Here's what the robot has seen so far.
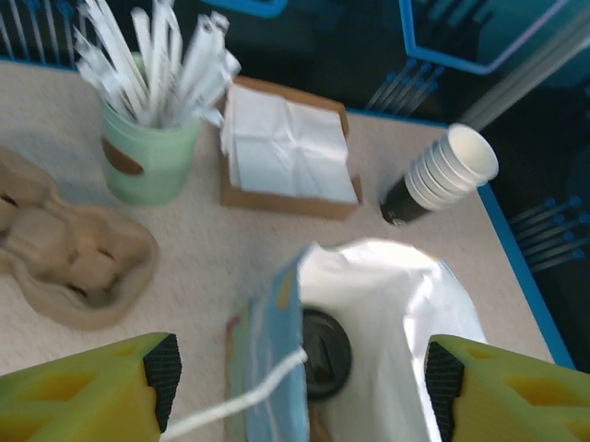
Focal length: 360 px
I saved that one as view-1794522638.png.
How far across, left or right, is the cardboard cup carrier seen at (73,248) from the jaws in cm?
23.1 left
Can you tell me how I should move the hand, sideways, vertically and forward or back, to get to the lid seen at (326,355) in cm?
2.5 right; 19.3 down; 17.6 forward
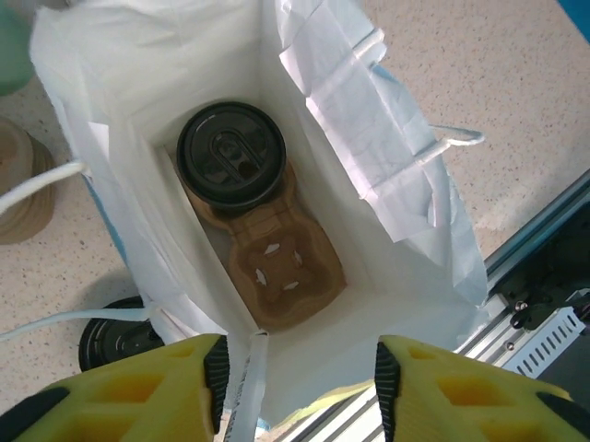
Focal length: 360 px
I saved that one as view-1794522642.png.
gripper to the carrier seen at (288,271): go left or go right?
left
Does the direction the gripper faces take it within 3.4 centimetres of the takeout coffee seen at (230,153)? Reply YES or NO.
NO.
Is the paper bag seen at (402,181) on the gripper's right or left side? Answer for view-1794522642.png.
right
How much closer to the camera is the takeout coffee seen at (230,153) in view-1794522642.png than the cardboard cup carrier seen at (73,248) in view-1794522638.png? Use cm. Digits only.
8.0
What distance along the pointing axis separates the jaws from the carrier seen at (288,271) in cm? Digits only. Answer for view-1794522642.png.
26.4
